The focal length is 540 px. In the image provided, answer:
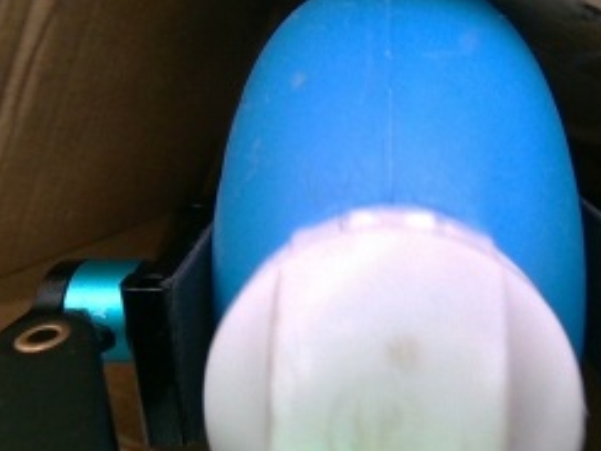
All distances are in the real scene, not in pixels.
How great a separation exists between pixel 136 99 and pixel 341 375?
4.21 inches

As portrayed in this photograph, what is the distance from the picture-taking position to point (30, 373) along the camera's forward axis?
6.7cm

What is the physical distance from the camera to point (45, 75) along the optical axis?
4.09 inches

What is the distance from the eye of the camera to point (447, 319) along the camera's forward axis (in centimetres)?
6.1

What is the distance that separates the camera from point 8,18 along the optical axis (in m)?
0.089

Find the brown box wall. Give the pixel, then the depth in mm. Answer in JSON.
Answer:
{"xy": [6, 94], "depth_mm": 97}

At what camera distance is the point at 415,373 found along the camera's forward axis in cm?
5.9

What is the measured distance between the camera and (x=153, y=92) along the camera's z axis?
150 mm

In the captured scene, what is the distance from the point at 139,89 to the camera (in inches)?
5.57

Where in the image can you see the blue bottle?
[392,131]

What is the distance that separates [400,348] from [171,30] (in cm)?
11.3

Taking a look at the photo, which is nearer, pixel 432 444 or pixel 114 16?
pixel 432 444

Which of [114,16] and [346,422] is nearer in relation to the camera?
[346,422]

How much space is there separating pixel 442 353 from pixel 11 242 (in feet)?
0.321

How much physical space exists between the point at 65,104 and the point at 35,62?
0.015m

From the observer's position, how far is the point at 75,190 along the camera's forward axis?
0.441ft

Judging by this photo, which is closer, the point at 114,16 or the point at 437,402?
the point at 437,402

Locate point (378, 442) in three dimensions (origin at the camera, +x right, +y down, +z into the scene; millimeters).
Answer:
(9, 24, 58)

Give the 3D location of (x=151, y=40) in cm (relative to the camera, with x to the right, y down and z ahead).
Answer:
(-3.6, -4.5, 13.4)
